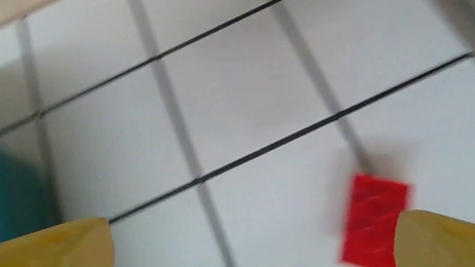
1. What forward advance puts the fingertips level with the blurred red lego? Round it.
The blurred red lego: 10 centimetres.
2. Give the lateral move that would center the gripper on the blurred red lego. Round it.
7 centimetres to the right, approximately.
